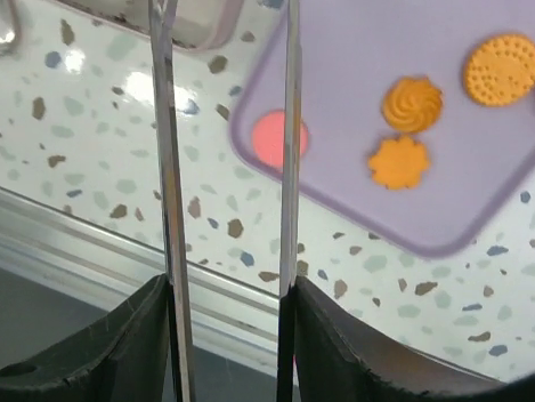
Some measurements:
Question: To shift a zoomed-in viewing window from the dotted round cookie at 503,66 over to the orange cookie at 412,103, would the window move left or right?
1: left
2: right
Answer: 1

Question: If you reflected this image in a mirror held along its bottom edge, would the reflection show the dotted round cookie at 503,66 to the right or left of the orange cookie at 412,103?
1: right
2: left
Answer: 1

